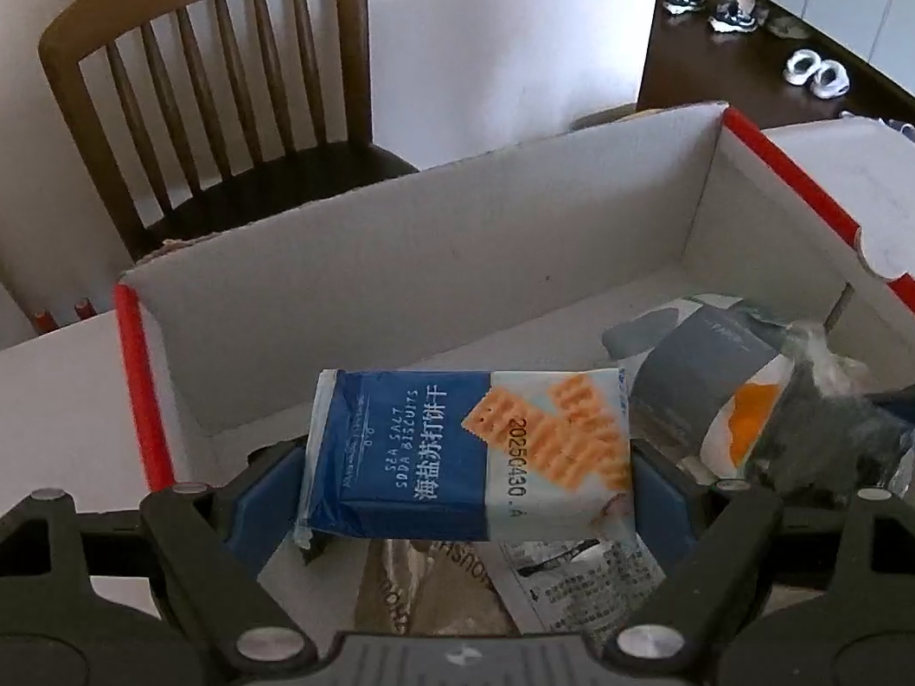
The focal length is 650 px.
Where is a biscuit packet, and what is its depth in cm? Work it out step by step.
Pixel: (407, 453)
Edge pixels: (461, 372), (464, 541)
Apparent size = sqrt((464 - 461)**2 + (541 - 372)**2) = 169 px
Actual size ~ 4.0 cm
Distance from the camera = focal length * actual size / apparent size = 650 * 4.0 / 169 = 15.4 cm
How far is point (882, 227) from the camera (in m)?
0.39
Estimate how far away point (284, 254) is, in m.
0.23
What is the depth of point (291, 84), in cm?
89.7
